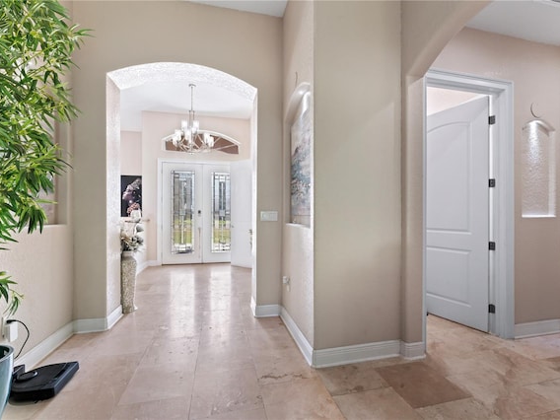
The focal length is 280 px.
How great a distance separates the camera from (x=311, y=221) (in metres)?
2.31

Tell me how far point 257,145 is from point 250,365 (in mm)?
2270

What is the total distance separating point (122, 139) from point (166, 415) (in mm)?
7114

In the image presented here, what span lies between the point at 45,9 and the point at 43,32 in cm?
10

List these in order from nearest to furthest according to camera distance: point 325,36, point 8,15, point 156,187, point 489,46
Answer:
point 8,15, point 325,36, point 489,46, point 156,187

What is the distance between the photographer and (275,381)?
201cm

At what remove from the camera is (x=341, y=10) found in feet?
7.43

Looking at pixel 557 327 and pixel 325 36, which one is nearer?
pixel 325 36

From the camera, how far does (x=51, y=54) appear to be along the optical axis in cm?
147

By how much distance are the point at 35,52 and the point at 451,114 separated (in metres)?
3.62

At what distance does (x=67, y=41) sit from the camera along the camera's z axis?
1.51 meters

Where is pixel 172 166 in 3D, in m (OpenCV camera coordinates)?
(-2.45, -1.00, 6.47)

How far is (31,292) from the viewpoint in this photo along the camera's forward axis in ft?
7.50

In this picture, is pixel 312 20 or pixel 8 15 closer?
pixel 8 15

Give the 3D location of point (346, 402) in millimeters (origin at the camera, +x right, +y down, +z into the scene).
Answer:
(424, 1220, 1777)

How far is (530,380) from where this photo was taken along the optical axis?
2.01m

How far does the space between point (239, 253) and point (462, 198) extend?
443 centimetres

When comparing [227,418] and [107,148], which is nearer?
[227,418]

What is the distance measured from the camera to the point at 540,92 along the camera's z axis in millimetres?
2883

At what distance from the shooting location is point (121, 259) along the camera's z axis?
11.2 feet

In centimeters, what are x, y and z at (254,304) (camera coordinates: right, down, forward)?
(-29, 112, 335)

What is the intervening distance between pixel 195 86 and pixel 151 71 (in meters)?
1.80

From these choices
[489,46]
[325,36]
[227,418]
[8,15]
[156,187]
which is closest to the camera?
[8,15]
